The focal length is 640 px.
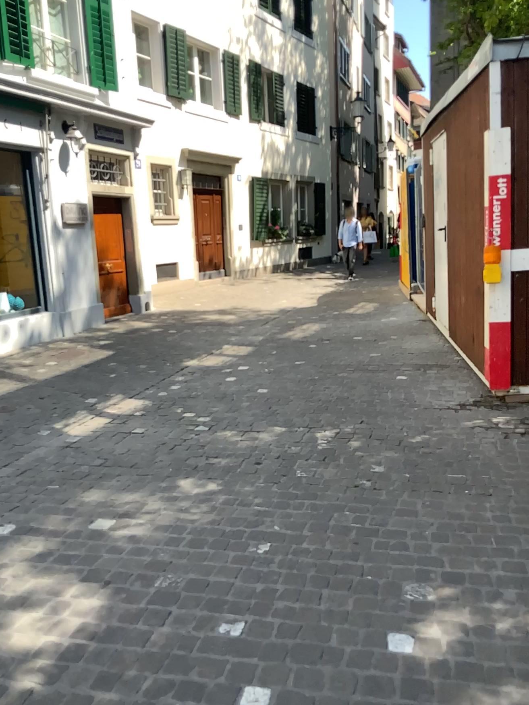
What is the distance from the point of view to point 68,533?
3.07 meters

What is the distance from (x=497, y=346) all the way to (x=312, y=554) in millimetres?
2562

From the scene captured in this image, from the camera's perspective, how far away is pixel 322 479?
351 cm

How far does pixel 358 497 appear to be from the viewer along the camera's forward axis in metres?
3.24

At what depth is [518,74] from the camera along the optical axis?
423 centimetres

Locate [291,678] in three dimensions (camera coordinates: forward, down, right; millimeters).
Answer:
(1988, 1007, 85)

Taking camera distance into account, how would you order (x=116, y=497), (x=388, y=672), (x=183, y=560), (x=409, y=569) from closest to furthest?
(x=388, y=672) → (x=409, y=569) → (x=183, y=560) → (x=116, y=497)

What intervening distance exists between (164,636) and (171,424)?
2474 millimetres

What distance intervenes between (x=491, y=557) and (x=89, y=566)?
1665 millimetres

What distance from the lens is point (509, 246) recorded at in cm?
443

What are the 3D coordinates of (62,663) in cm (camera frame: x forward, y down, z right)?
(215, 104, -67)

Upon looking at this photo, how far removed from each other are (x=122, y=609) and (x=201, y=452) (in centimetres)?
168

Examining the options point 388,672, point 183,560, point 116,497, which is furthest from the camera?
point 116,497

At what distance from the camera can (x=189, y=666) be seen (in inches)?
82.0

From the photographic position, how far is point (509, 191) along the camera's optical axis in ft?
14.3

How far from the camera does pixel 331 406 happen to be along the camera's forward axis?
15.9 feet

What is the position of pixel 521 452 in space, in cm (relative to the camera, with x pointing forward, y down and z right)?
(364, 56, 146)

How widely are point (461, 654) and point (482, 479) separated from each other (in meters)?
1.41

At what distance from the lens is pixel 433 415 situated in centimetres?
444

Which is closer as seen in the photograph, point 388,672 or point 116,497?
point 388,672

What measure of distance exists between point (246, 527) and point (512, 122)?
319cm

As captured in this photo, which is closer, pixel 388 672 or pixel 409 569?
pixel 388 672
